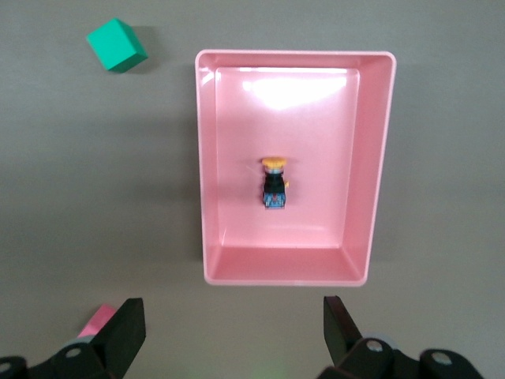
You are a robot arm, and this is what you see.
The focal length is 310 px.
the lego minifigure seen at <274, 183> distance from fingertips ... 33 cm
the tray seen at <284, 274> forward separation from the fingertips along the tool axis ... 30 cm
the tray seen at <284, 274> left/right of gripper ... Right
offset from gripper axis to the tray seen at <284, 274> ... 6 cm to the right, 11 cm down
